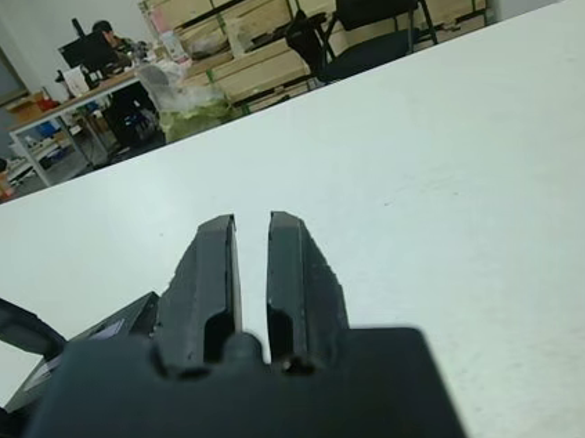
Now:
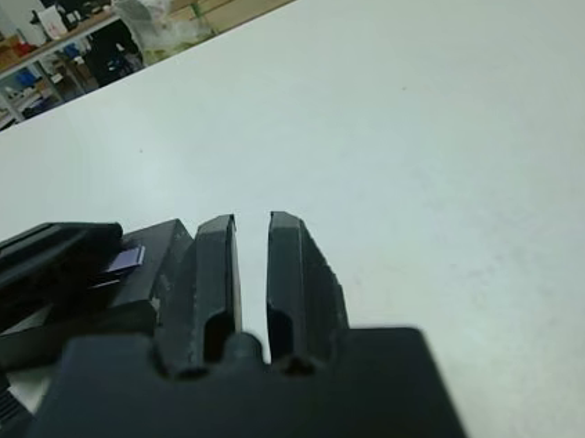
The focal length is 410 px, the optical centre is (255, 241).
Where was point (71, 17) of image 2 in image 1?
[93, 76]
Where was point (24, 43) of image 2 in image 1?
[47, 99]
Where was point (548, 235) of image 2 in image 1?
[487, 351]
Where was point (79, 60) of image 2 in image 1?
[98, 113]
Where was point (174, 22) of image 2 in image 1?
[190, 87]
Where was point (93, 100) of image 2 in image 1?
[117, 171]
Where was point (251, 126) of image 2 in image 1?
[259, 219]
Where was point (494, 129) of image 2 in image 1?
[456, 249]
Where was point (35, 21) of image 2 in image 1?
[60, 79]
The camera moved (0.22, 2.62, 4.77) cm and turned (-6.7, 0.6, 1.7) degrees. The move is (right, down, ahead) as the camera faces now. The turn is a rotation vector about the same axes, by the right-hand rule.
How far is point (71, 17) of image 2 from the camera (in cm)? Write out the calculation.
Same point in image 1: (93, 76)
Lens distortion: small
With the camera's turn undone = (93, 76) rotated by (6.7, -0.6, -1.7) degrees = (73, 22)
Disparity in y = 22 - 17 = 5 px, too small to triangulate
Depth by eye ≈ 340.9 cm
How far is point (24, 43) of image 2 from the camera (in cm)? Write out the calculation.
Same point in image 1: (47, 99)
Lens distortion: small
With the camera's turn undone = (47, 99) rotated by (6.7, -0.6, -1.7) degrees = (26, 49)
Disparity in y = 49 - 43 = 6 px, too small to triangulate
Depth by eye ≈ 334.1 cm
